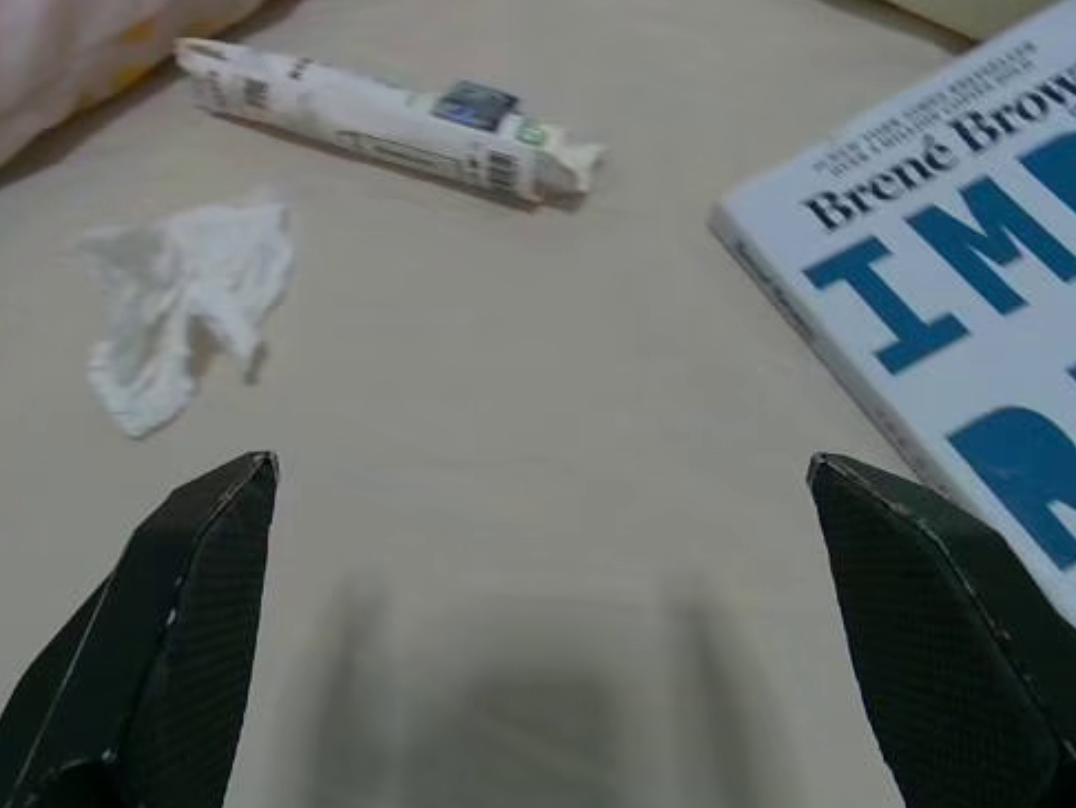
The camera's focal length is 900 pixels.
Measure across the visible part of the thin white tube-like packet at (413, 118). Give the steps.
Real span ≈ 14.7 cm
Opposite edges: (177, 53), (593, 169)
Span in the image = √((593 − 177)² + (169 − 53)²) = 432 px
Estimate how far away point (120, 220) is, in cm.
28.5
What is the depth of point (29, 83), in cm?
28.1
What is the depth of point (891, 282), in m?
0.248
